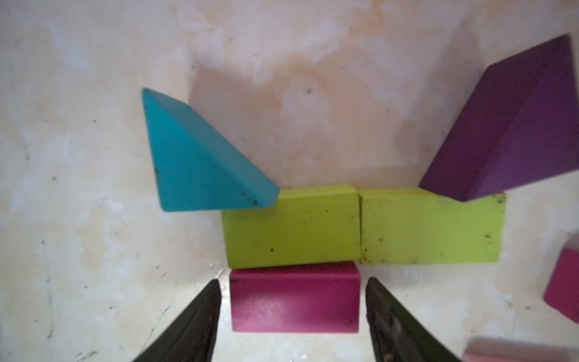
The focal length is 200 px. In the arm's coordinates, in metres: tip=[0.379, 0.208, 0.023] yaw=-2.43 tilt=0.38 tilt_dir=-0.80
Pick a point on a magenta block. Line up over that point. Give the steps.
Magenta block: pixel (294, 298)
Spot straight below the gripper: (292, 293)
Error right in the image ≈ 0.002 m
Error up in the image ≈ -0.001 m
Image right, in the arm's axes = (cos(yaw), sin(yaw)) = (cos(-2.43), sin(-2.43)) = (-0.757, -0.653)
Image up, in the arm's axes = (-sin(yaw), cos(yaw)) = (0.653, -0.757)
Move = error right * image right + error up * image up = 0.002 * (-0.757, -0.653) + (-0.001) * (0.653, -0.757) = (-0.002, -0.001) m
New position = tip + move = (0.379, 0.208) + (-0.002, -0.001) = (0.377, 0.207) m
Length of the move = sqrt((-0.002)^2 + (-0.001)^2) = 0.002 m
Lined up before moving (within 0.02 m)? 0.002 < 0.02, so yes
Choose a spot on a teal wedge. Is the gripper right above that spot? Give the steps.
Teal wedge: pixel (194, 163)
Spot straight below the gripper: (292, 293)
Error right in the image ≈ -0.035 m
Error up in the image ≈ 0.056 m
Image right, in the arm's axes = (cos(yaw), sin(yaw)) = (cos(-2.43), sin(-2.43)) = (-0.757, -0.653)
Image up, in the arm's axes = (-sin(yaw), cos(yaw)) = (0.653, -0.757)
Move = error right * image right + error up * image up = -0.035 * (-0.757, -0.653) + 0.056 * (0.653, -0.757) = (0.063, -0.020) m
New position = tip + move = (0.379, 0.208) + (0.063, -0.020) = (0.442, 0.188) m
Length of the move = sqrt(0.063^2 + (-0.020)^2) = 0.066 m
Lined up (within 0.02 m)? 0.066 >= 0.02, so no
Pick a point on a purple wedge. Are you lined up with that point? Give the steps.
Purple wedge: pixel (513, 131)
Spot straight below the gripper: (292, 293)
Error right in the image ≈ 0.074 m
Error up in the image ≈ 0.068 m
Image right, in the arm's axes = (cos(yaw), sin(yaw)) = (cos(-2.43), sin(-2.43)) = (-0.757, -0.653)
Image up, in the arm's axes = (-sin(yaw), cos(yaw)) = (0.653, -0.757)
Move = error right * image right + error up * image up = 0.074 * (-0.757, -0.653) + 0.068 * (0.653, -0.757) = (-0.012, -0.100) m
New position = tip + move = (0.379, 0.208) + (-0.012, -0.100) = (0.367, 0.108) m
Length of the move = sqrt((-0.012)^2 + (-0.100)^2) = 0.101 m
Lined up (within 0.02 m)? 0.101 >= 0.02, so no
